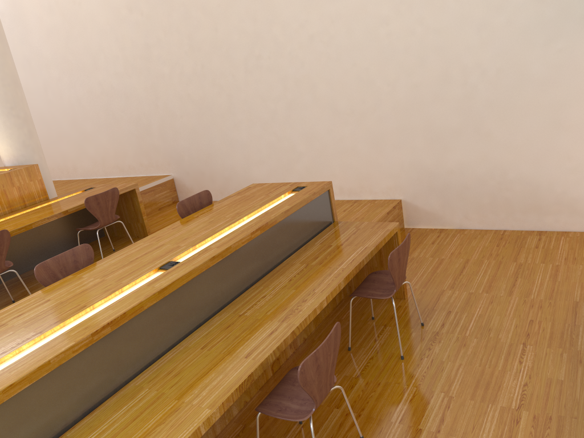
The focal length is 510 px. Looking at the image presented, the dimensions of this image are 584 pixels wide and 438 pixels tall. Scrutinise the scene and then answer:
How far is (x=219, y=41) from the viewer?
18.6 feet

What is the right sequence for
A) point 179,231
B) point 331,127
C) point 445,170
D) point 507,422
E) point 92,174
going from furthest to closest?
point 92,174 → point 331,127 → point 445,170 → point 179,231 → point 507,422

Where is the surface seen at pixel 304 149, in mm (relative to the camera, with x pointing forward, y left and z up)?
(5593, -136, 773)

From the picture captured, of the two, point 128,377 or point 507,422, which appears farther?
point 507,422

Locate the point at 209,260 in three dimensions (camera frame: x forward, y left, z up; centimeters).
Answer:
(273, 44, -23)

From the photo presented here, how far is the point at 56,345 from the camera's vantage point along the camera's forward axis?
2.06 metres

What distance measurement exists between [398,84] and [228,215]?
234 cm

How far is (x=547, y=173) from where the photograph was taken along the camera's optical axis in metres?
4.41

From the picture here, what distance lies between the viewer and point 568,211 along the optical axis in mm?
4436

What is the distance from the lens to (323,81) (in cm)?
520

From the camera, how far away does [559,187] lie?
4407 millimetres

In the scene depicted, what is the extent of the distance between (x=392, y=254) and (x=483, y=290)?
120cm

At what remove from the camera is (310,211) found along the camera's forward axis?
144 inches

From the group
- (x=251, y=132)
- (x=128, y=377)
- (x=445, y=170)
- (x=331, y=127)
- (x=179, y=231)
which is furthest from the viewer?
(x=251, y=132)

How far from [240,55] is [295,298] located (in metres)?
3.64

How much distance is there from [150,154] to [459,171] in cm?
410

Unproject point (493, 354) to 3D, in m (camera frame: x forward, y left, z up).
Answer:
(3.00, -1.19, -0.80)

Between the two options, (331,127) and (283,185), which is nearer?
(283,185)

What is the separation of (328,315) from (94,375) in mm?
1987

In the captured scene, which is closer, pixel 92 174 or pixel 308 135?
pixel 308 135

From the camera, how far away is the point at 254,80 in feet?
18.4

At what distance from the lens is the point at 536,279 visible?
3759 mm

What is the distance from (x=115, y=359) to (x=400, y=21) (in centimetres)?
383
